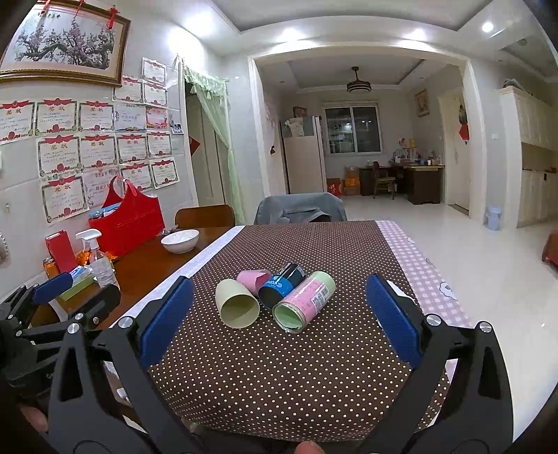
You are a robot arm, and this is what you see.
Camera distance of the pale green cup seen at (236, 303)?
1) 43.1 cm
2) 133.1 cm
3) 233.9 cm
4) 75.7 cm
1
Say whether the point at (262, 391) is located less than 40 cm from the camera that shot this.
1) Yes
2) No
1
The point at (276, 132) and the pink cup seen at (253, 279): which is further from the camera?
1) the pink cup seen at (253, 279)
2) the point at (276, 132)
2
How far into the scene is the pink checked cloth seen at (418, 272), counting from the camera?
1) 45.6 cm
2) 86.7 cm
1
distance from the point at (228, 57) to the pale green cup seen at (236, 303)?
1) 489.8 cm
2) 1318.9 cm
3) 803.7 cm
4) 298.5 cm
4
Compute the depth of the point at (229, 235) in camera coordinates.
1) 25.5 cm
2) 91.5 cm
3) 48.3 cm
2
